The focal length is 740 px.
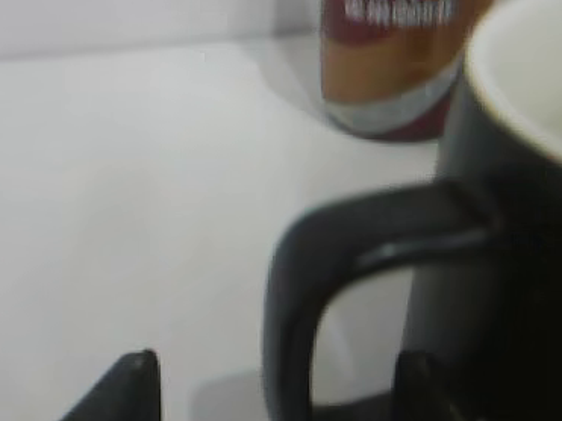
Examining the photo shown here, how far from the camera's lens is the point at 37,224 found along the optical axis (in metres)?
0.222

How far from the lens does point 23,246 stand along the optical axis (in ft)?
0.700

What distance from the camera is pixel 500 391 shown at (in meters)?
0.107

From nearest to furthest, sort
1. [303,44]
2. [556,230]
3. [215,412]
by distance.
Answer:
[556,230] < [215,412] < [303,44]

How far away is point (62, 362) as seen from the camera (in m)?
0.175

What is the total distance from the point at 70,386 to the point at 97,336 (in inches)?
0.64

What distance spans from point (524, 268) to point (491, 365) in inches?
0.72

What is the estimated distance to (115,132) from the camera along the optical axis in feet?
0.881

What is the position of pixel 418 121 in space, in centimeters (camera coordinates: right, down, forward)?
(4.6, -2.9, 24.9)

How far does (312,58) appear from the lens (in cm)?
31.6

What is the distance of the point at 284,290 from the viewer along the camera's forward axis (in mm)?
106

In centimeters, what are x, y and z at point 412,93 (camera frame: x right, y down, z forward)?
(4.2, -3.8, 24.2)

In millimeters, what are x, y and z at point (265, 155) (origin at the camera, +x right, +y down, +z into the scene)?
(-5, -19, 253)

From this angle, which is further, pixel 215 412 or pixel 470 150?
pixel 215 412

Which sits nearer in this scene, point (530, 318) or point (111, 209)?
point (530, 318)

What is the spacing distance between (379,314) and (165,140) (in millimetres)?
111

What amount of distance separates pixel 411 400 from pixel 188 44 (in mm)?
256

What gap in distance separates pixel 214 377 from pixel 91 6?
0.667ft

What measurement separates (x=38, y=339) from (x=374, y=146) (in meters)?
0.130

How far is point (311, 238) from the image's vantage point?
0.346 feet

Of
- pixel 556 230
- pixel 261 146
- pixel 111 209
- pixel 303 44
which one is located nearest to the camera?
pixel 556 230

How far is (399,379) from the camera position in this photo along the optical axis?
10.9 cm

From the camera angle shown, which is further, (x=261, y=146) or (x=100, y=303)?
(x=261, y=146)
